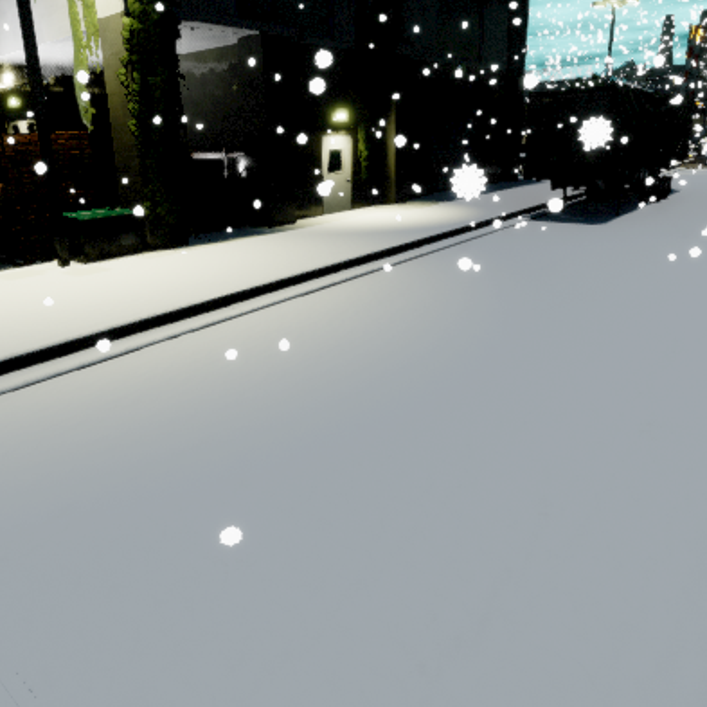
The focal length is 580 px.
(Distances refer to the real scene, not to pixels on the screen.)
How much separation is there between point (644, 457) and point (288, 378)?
3.45 meters

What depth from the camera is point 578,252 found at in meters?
12.7

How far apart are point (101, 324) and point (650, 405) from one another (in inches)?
253

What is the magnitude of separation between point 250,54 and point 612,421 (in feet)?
42.6

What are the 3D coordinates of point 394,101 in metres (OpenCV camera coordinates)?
(1.35, -8.44, 18.70)

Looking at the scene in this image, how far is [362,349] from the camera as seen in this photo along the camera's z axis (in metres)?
7.28

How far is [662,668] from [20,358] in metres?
6.57

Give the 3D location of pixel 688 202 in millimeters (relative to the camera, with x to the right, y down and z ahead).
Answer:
(11447, -5292, 20448)

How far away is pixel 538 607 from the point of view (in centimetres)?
344

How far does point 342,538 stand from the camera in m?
3.95

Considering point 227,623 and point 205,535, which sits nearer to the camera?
point 227,623

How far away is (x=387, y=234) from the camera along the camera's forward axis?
14.0 metres

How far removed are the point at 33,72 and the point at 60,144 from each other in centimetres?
218

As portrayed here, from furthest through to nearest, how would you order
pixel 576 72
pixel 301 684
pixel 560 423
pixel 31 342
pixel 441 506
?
1. pixel 576 72
2. pixel 31 342
3. pixel 560 423
4. pixel 441 506
5. pixel 301 684

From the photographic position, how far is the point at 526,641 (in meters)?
3.22

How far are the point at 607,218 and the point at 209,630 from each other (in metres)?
17.3

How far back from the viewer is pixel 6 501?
4.29m

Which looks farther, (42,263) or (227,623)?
(42,263)

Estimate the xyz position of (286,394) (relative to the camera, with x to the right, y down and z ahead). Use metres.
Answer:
(-0.71, 0.41, 6.03)

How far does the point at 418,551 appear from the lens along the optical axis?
385cm

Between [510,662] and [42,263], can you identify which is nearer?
[510,662]

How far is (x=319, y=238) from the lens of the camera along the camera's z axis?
13.7 meters

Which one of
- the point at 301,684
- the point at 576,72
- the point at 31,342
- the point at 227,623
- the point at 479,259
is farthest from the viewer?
the point at 576,72
